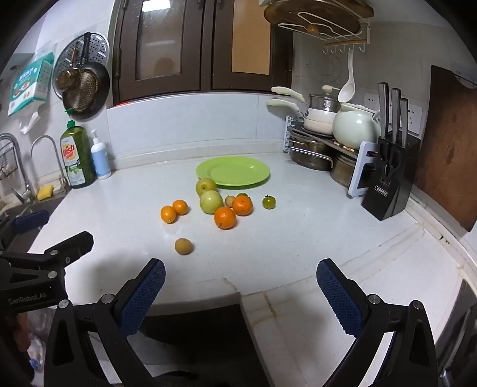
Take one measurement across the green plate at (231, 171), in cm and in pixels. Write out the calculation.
Actual size ≈ 22.1 cm
Opposite edges: (196, 171), (269, 171)
Size in the image = 269 - 196 = 73 px
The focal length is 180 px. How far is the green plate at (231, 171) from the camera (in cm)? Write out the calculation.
Depth = focal length * actual size / size in the image = 180 * 22.1 / 73 = 54.5 cm
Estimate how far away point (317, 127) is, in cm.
56.0
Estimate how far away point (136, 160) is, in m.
0.615
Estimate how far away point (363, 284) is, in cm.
23.3
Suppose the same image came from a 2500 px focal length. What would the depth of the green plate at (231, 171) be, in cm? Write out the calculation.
Depth = focal length * actual size / size in the image = 2500 * 22.1 / 73 = 756.8 cm
